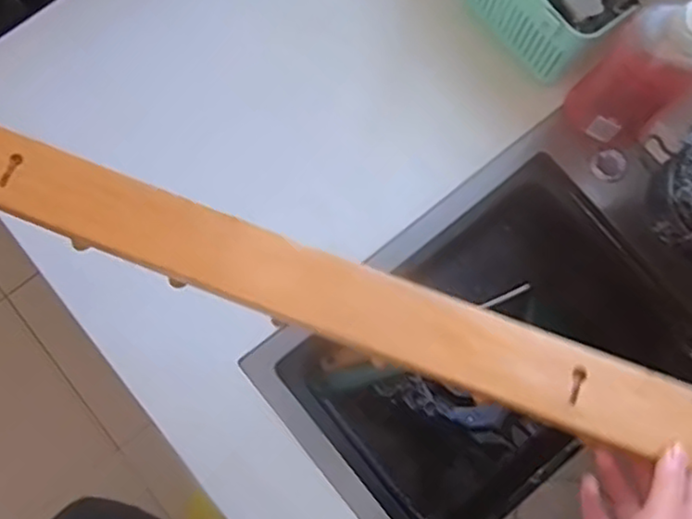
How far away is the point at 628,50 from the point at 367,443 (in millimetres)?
453

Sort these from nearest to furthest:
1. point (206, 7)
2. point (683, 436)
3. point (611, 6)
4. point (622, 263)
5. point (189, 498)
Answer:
point (683, 436), point (611, 6), point (622, 263), point (206, 7), point (189, 498)

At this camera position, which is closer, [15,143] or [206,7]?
[15,143]

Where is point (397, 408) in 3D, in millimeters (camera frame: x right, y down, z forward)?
(56, 162, 735)

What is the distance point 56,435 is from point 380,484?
35.37 inches

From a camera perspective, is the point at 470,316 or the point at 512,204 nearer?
the point at 470,316

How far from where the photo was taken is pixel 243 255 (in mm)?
468

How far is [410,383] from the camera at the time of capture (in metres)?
0.736

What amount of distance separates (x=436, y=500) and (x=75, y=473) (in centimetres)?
87.1

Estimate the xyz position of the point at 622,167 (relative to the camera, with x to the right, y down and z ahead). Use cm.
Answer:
(27.6, -9.1, 70.0)

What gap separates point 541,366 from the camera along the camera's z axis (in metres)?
0.459

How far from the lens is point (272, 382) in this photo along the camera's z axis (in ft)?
2.089

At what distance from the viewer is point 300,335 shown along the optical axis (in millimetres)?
647

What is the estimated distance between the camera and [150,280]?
61.9cm

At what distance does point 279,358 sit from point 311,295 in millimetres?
185

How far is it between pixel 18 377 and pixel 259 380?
0.899 metres

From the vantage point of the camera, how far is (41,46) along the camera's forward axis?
2.405ft

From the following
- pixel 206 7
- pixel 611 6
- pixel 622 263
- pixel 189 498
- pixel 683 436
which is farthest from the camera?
pixel 189 498

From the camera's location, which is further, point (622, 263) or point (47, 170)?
point (622, 263)

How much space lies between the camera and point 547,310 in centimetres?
75.5

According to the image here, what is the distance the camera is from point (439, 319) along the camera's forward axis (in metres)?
0.468

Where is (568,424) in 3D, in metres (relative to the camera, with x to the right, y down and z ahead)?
(0.148, 0.111, 0.458)

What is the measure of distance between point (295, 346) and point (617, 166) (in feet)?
1.208
